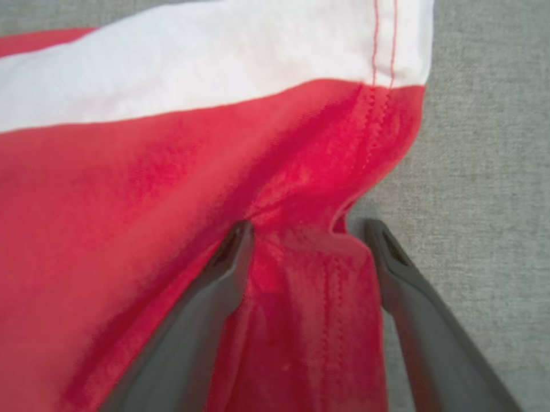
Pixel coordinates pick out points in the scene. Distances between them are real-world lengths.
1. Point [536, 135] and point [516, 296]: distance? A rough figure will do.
Around 2 in
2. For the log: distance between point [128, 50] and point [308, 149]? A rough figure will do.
Around 3 in
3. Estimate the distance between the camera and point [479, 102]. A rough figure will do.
Around 4 in
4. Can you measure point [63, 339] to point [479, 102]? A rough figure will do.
Around 7 in
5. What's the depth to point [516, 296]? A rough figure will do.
Around 4 in
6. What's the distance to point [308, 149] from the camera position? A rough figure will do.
Around 4 in
